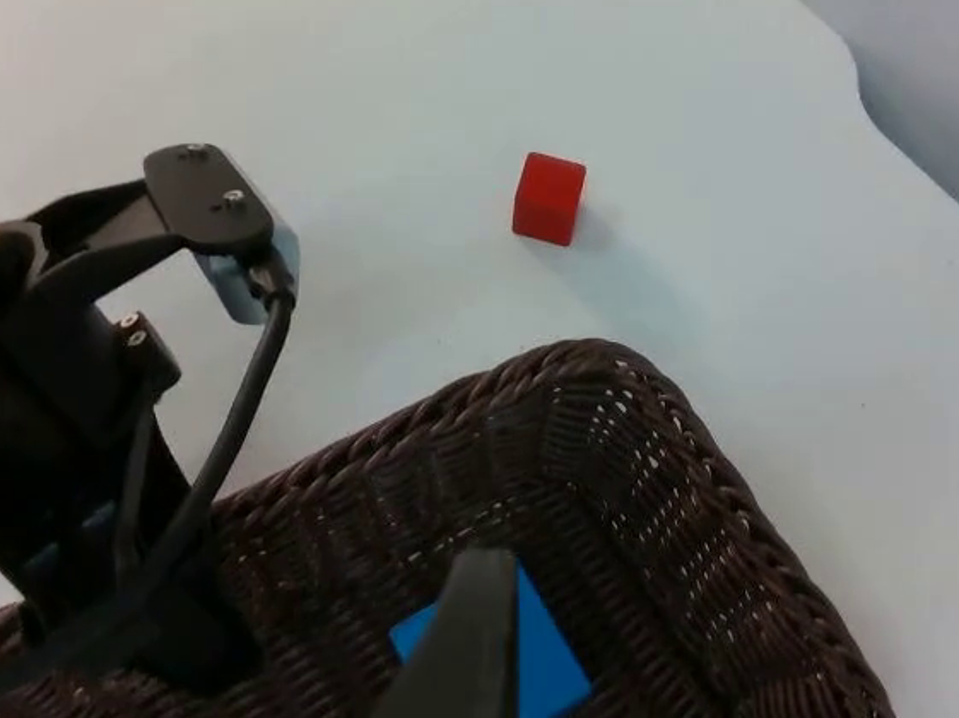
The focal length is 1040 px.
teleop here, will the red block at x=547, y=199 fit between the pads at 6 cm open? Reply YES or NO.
YES
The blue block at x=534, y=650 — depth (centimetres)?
34.2 cm
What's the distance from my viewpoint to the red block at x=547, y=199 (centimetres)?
47.1 cm
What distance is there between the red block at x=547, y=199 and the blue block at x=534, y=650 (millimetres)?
210 mm
